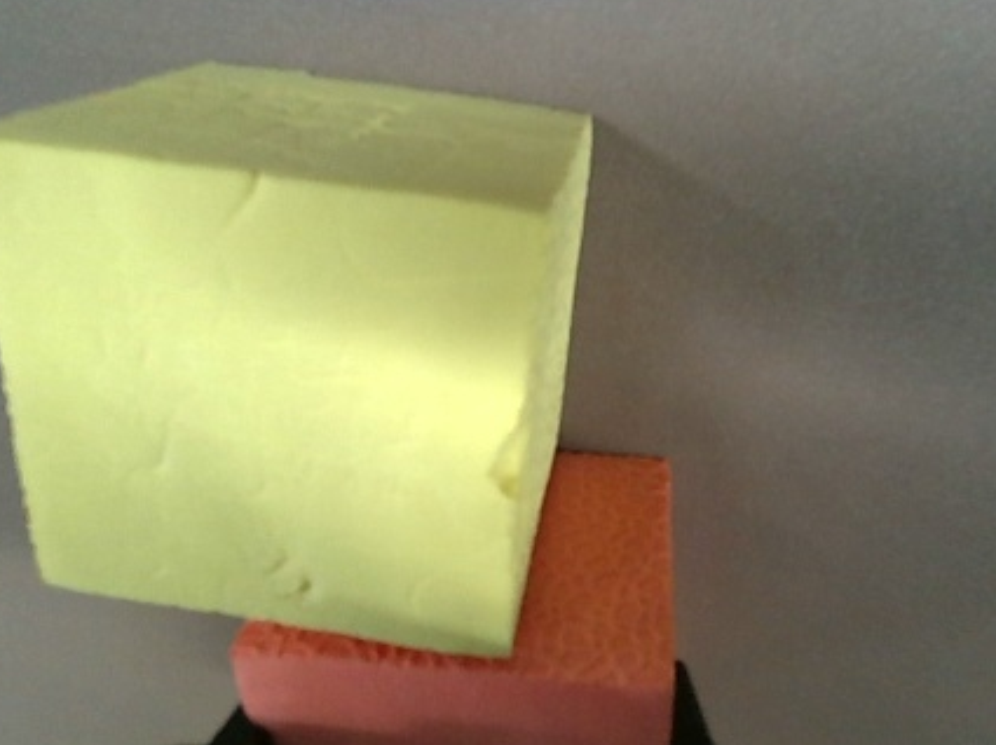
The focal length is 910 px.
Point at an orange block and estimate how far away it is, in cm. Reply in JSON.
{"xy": [481, 727], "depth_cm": 11.7}
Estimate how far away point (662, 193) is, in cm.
14.4
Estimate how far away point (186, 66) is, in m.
0.145
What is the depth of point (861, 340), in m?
0.151
